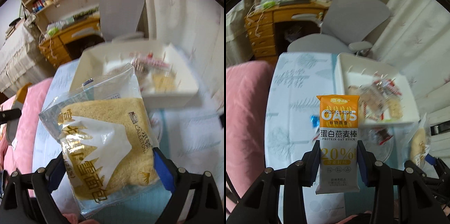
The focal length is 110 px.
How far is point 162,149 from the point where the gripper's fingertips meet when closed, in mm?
146

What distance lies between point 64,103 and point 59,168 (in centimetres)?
6.6

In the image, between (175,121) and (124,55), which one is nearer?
(175,121)

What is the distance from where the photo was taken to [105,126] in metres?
0.093

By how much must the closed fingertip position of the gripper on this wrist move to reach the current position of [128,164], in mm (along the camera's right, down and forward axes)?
(14, 4, -40)

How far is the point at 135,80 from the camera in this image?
0.382ft

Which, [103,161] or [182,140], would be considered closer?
[103,161]

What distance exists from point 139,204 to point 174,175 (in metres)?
0.186

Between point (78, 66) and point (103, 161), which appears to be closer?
point (103, 161)

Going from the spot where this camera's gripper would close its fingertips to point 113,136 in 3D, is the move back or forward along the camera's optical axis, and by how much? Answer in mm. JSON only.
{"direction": "back", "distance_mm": 36}

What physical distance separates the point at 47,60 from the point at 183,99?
61.72 inches

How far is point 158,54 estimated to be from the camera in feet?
1.075

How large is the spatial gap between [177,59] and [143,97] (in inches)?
8.35

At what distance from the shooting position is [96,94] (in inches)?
4.30

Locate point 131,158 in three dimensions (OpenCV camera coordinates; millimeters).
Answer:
(18, 43, 89)

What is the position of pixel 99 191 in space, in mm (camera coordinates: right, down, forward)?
(-12, 74, 77)

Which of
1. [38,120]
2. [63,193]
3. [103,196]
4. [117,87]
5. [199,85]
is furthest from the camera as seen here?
[38,120]

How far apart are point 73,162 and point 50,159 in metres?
0.254

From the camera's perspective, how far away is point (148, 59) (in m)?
0.283

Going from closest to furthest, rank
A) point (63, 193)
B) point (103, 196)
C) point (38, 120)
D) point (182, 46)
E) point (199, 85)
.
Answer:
point (103, 196), point (63, 193), point (199, 85), point (182, 46), point (38, 120)

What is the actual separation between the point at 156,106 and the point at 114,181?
199 millimetres

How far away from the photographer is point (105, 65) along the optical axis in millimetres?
379

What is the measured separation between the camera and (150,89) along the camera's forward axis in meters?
0.283

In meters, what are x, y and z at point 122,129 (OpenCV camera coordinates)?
(0.009, 0.016, 0.094)

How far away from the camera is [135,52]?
335 millimetres

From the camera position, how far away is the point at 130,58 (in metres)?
0.361

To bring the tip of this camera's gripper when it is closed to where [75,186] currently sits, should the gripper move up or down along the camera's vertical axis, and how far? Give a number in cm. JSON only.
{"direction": "down", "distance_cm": 2.4}
